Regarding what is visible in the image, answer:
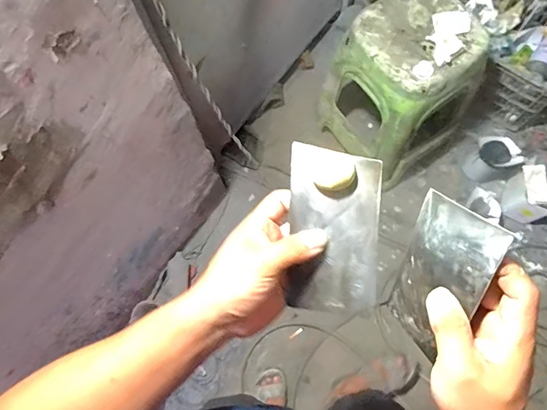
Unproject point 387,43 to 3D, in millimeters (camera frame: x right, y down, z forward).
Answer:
(282, -402, 1075)

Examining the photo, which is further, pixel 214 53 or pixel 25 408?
pixel 214 53

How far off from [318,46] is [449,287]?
1.540 meters

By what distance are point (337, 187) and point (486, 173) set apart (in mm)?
1299

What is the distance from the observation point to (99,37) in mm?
611

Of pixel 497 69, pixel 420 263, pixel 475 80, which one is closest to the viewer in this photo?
pixel 420 263

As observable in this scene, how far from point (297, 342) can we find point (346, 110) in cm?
85.0

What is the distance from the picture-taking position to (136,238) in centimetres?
111.5

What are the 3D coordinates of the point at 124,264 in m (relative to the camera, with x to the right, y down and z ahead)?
(-0.383, 0.153, 1.134)

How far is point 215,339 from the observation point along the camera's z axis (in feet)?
1.162

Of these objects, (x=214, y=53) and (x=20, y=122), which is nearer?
(x=20, y=122)

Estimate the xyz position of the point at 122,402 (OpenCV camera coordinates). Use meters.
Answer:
(-0.121, 0.158, 0.355)

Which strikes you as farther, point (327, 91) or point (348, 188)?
point (327, 91)

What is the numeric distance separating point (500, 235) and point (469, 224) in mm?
24

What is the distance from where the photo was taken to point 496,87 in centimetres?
140.1

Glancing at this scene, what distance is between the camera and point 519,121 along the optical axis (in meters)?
1.456

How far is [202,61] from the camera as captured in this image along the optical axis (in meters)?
1.016

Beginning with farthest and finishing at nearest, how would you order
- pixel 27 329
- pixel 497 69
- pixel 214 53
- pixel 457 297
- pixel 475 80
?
pixel 497 69
pixel 475 80
pixel 214 53
pixel 27 329
pixel 457 297

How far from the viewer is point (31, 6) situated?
494mm

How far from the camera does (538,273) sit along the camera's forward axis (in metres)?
1.400

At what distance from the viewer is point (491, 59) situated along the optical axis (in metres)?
1.312

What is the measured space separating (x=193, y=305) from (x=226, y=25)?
0.851 meters

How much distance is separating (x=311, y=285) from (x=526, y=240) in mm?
1347
